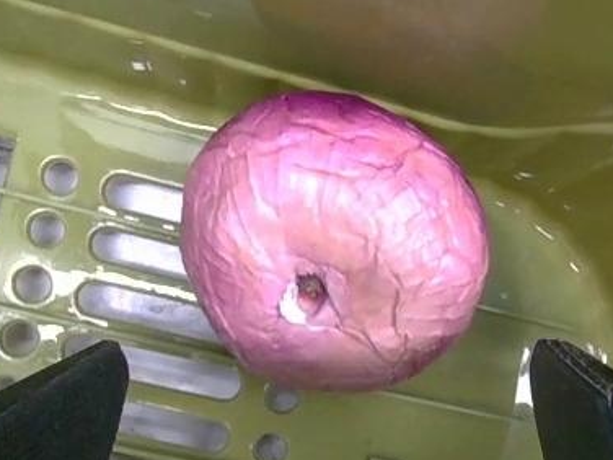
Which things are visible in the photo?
Pink-purple onion-like object, green slotted basket, black gripper fingers

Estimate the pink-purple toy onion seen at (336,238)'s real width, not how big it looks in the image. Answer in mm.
71 millimeters

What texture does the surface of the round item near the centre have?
Wrinkled and creased

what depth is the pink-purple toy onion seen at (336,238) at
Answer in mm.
150 millimeters

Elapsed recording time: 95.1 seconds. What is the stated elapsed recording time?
The elapsed recording time is 95.1 seconds.

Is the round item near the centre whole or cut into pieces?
The item appears to be whole.

